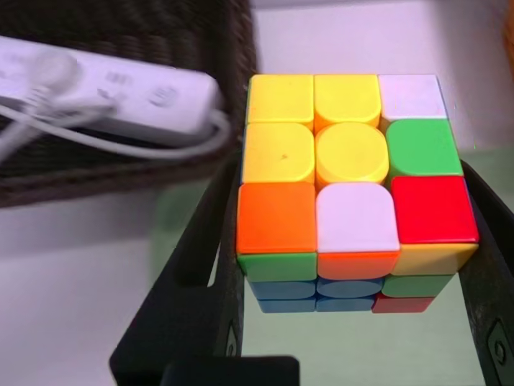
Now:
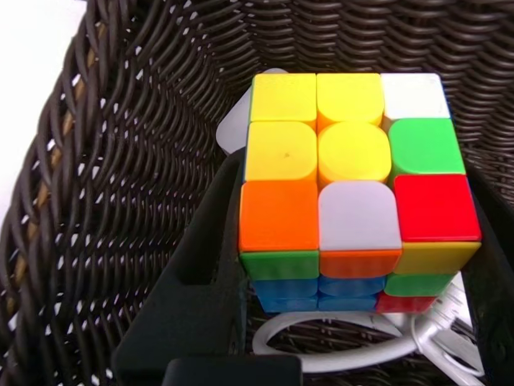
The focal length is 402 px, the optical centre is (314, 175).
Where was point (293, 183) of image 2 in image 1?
moved
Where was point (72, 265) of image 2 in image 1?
out of view
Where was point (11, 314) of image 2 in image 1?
out of view
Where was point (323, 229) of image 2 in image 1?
moved
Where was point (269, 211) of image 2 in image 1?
moved
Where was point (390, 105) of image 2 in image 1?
moved
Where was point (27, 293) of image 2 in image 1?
out of view
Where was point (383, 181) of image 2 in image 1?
moved
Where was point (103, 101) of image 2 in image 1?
out of view
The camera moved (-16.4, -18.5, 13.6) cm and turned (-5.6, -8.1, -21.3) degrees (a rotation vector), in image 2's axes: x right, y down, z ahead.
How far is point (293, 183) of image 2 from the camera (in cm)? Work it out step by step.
In image 1: it moved, so can't triangulate
Depth: about 10.1 cm
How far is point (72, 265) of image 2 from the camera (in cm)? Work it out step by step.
In image 1: out of view, so can't triangulate
Depth: about 13.3 cm
